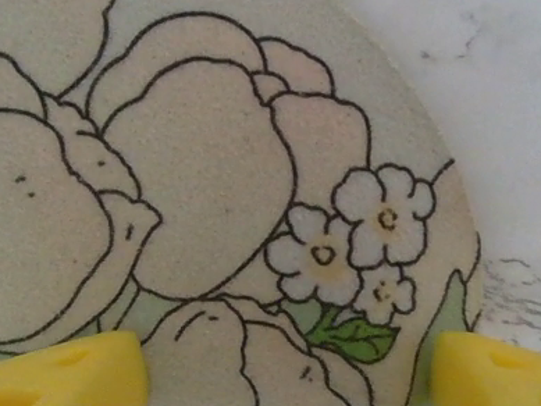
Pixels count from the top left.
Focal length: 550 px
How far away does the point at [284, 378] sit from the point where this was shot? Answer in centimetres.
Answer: About 10 cm
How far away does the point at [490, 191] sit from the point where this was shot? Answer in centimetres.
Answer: About 9 cm
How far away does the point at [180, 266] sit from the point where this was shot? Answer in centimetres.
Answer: About 9 cm
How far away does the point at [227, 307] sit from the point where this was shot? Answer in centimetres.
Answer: About 9 cm
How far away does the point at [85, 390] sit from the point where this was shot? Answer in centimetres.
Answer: About 7 cm
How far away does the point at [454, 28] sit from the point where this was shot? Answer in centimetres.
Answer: About 9 cm
